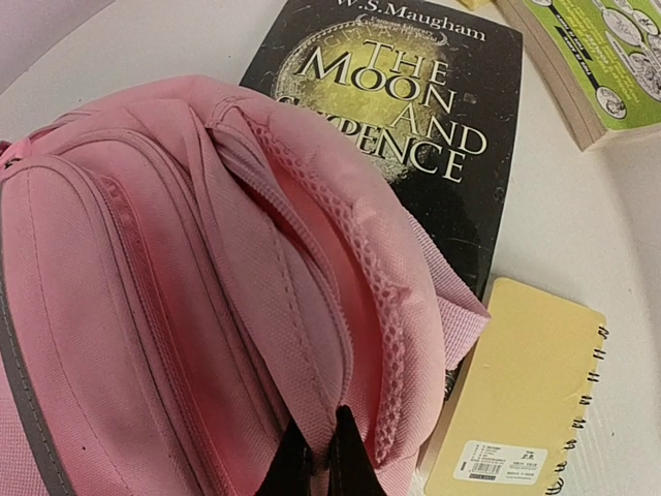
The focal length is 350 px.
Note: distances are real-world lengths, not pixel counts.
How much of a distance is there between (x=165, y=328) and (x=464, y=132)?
157 millimetres

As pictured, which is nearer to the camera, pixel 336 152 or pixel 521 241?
pixel 336 152

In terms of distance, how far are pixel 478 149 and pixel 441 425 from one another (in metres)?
0.132

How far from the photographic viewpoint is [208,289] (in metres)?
0.100

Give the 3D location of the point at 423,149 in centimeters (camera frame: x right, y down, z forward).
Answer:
(4.9, -4.4, 16.0)

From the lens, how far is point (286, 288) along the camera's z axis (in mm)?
88

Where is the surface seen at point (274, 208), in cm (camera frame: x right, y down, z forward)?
(-1.3, -0.9, 9.5)

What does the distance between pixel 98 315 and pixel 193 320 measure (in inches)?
1.45

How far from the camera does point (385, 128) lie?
164 mm

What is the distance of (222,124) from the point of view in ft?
0.359

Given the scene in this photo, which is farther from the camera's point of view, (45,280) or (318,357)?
(45,280)

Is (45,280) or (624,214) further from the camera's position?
(624,214)

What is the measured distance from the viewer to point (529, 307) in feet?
0.479

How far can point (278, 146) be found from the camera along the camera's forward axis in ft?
0.337

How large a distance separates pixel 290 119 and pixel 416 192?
0.075m

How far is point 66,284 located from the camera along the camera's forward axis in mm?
105

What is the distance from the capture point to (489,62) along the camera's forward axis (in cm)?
16.7

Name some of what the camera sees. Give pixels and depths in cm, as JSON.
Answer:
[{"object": "yellow spiral notebook", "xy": [527, 404], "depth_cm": 13.5}]
